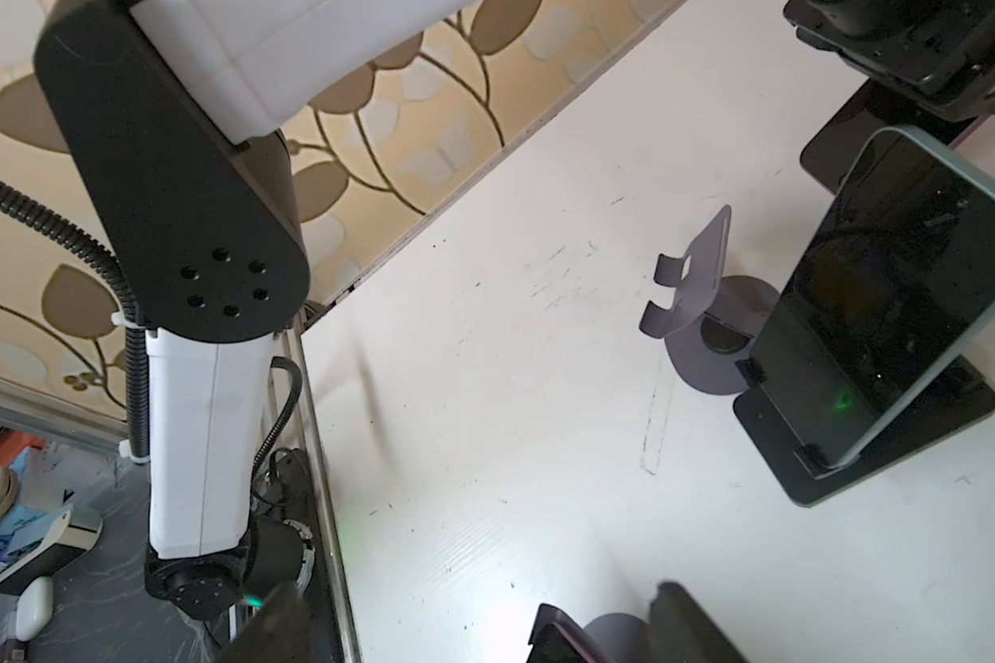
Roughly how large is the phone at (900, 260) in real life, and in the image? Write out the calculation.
Physical size ≈ 14.0 cm
Opposite edges: (768, 397), (984, 174)
Size in the image = √((984 − 768)² + (397 − 174)²) = 310 px
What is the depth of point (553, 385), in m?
0.425
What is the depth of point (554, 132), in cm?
54.9
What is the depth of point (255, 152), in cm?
20.2
